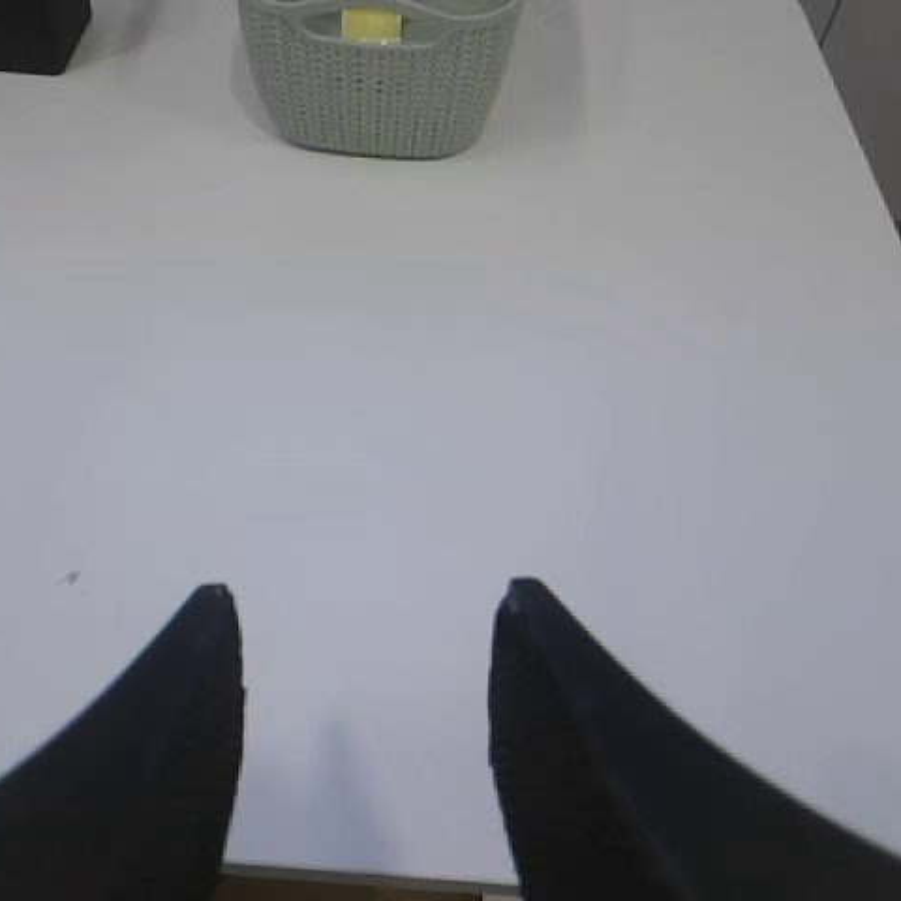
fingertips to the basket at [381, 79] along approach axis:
16.0 in
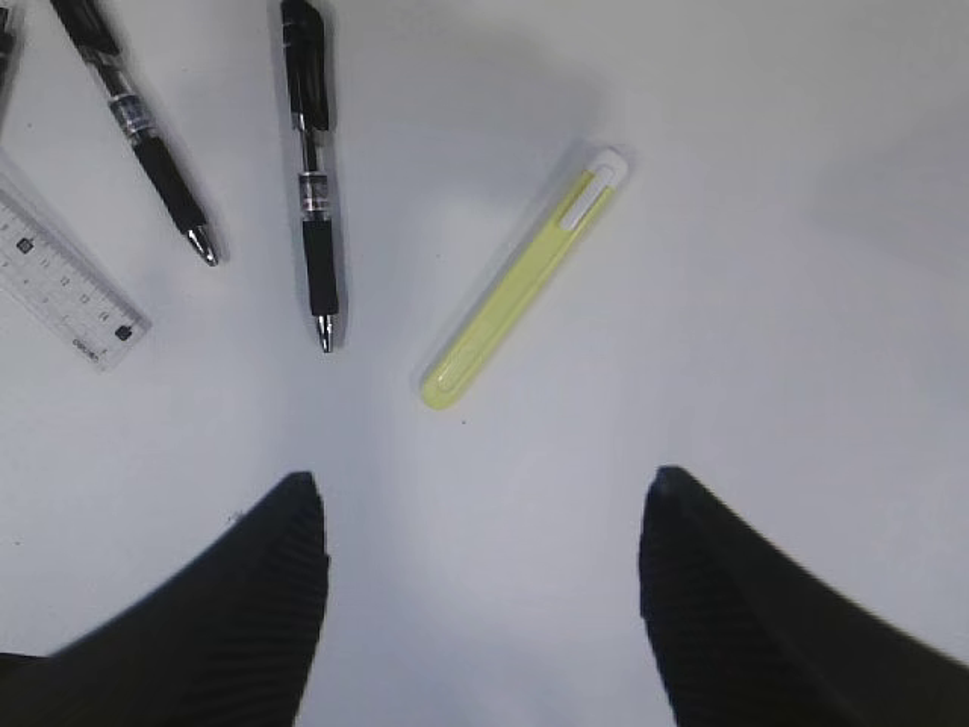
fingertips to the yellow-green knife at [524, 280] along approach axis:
7.3 in
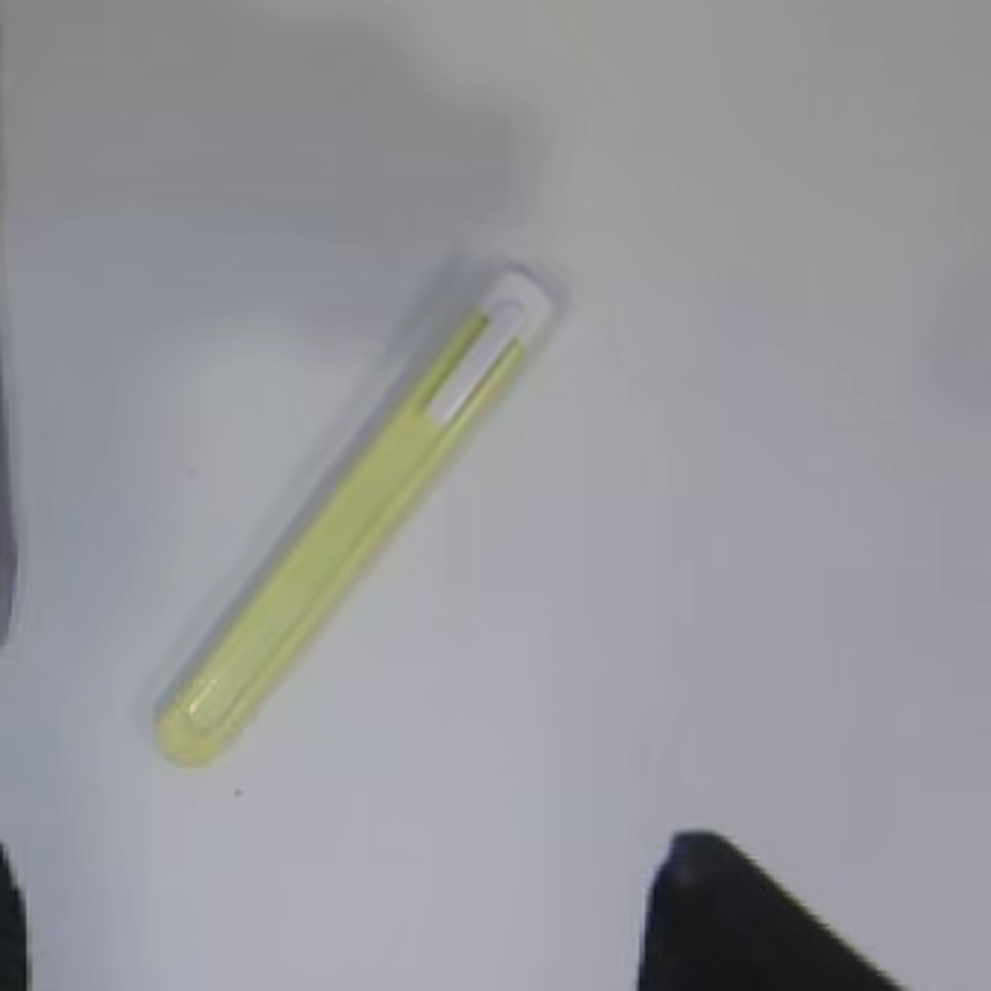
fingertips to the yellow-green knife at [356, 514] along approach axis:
7.3 in
